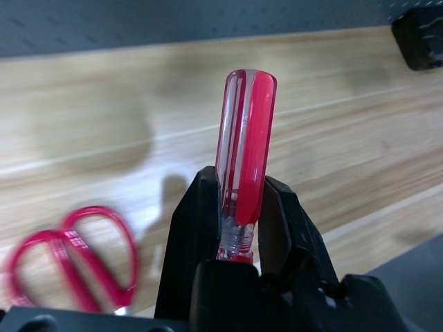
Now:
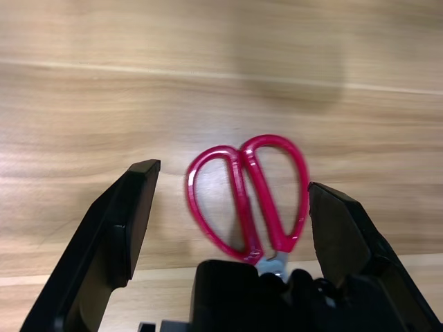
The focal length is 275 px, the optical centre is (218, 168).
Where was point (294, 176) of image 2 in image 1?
[120, 235]
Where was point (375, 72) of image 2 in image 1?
[178, 120]
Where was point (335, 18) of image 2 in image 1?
[130, 84]
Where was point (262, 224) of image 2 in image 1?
[100, 289]
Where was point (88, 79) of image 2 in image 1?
out of view
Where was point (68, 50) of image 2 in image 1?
out of view
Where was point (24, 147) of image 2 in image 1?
out of view
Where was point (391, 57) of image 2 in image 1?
[189, 103]
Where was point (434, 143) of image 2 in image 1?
hidden
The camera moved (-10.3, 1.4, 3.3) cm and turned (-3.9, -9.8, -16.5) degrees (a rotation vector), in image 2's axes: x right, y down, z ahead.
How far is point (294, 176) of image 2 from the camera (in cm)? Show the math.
Match in image 1: (120, 235)
Lens distortion: small
With the camera's turn undone = (120, 235) rotated by (3.9, 9.8, 16.5) degrees = (159, 191)
Shift in x = 159 - 294 = -135 px
Pixels from centre = 159 - 218 = -59 px
Depth = (focal length · move right - pixels from centre · move ahead) / shift = (275 · (-10.3) - (-59) · 3.3) / (-135) = (-2832.5 - (-194.7)) / (-135) = -2637.8 / (-135) = 19.5 cm
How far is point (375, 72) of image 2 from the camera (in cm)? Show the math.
Match in image 1: (178, 120)
Lens distortion: small
With the camera's turn undone = (178, 120) rotated by (3.9, 9.8, 16.5) degrees = (243, 98)
Shift in x = 243 - 375 = -132 px
Pixels from centre = 243 - 218 = 25 px
Depth = (focal length · move right - pixels from centre · move ahead) / shift = (275 · (-10.3) - 25 · 3.3) / (-132) = (-2832.5 - 82.5) / (-132) = -2915 / (-132) = 22.1 cm
